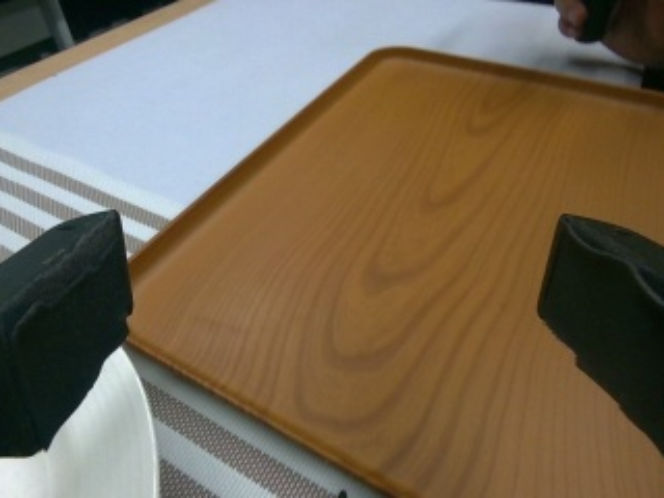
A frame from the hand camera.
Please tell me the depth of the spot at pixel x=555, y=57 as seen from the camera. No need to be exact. 47 cm
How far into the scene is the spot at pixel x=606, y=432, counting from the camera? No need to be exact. 19 cm
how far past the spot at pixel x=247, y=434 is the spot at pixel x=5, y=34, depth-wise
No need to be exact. 122 cm
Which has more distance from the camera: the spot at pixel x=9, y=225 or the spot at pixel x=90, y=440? the spot at pixel x=9, y=225
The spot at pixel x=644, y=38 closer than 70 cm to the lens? yes
